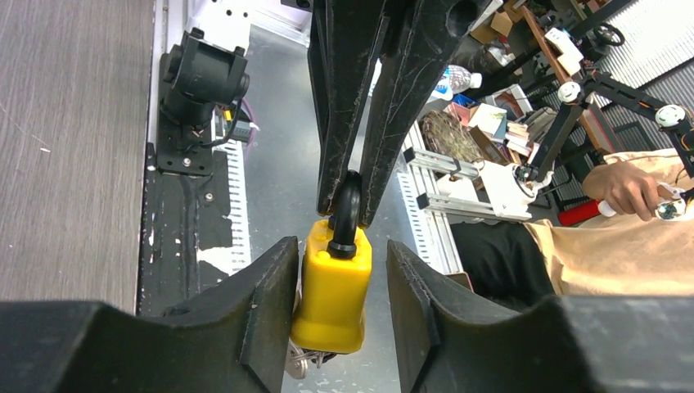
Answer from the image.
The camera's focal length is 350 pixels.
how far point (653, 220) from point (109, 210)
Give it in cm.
approx. 106.3 centimetres
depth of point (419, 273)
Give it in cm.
approx. 9.8 centimetres
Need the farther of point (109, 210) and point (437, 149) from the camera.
point (437, 149)
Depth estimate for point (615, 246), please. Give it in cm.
approx. 84.7 centimetres
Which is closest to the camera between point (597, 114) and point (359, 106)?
point (359, 106)
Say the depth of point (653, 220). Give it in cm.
approx. 80.9 centimetres
